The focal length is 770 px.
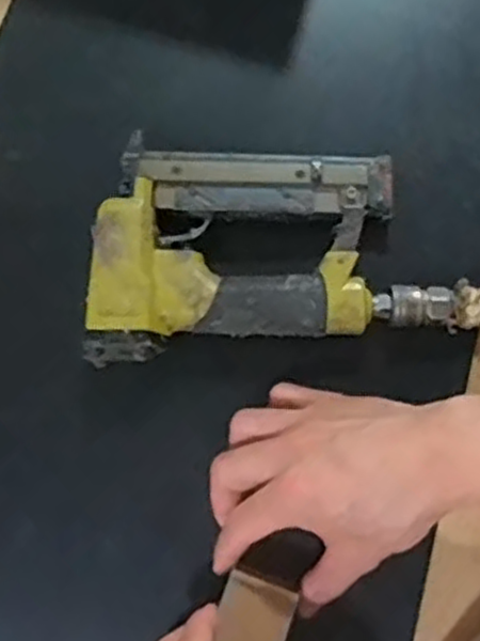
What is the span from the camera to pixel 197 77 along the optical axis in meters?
0.538

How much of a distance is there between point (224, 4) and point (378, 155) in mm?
160

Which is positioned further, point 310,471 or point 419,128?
point 419,128

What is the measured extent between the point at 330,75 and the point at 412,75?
0.190 ft

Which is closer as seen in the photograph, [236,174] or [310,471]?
[310,471]

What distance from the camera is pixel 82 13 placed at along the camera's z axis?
545mm

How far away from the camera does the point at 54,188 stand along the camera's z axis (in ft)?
1.748

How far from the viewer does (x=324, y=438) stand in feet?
1.370

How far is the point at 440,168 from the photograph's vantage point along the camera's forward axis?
1.674 ft

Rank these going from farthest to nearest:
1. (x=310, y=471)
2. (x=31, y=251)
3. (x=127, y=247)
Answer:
(x=31, y=251), (x=127, y=247), (x=310, y=471)

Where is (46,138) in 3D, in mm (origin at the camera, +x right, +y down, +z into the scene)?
(-135, -128, 538)

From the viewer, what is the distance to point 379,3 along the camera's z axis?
53.5cm

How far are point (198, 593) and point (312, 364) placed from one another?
151 mm

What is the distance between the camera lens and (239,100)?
1.757ft

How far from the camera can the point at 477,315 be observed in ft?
1.548

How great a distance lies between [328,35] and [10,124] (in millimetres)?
233

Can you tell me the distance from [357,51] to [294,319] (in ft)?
0.675

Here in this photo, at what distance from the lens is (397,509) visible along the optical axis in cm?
40.1

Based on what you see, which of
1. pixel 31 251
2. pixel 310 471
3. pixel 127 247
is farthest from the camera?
pixel 31 251

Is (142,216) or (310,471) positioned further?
(142,216)

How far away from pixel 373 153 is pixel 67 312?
0.757 ft

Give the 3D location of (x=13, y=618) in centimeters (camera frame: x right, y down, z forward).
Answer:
(-13.3, 17.4, 47.7)

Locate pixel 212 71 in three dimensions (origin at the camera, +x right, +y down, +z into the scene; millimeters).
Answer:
(-19, -178, 538)
